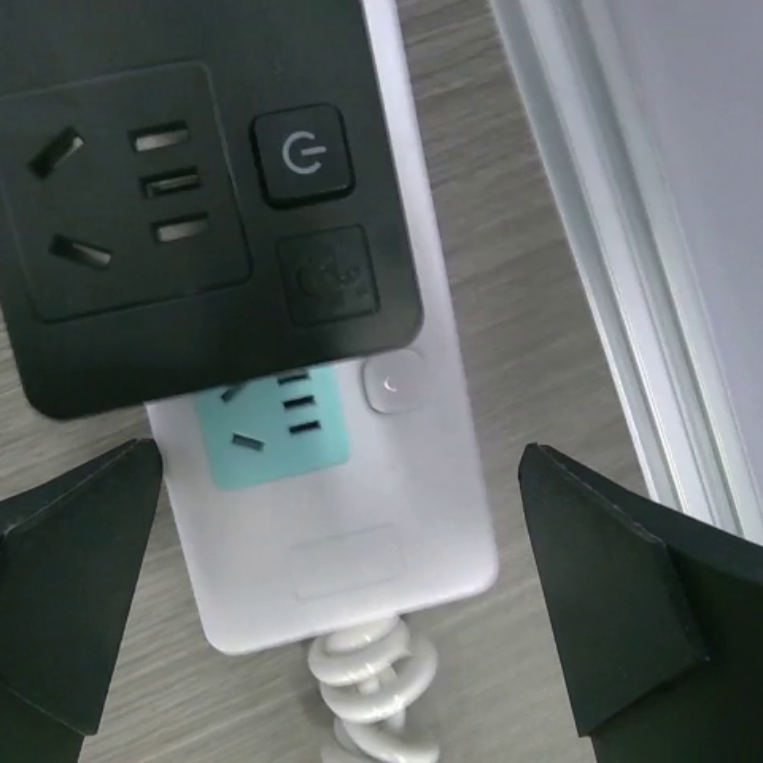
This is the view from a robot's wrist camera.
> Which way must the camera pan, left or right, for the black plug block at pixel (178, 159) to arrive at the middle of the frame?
Left
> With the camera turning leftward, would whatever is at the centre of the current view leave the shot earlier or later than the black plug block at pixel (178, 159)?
Earlier
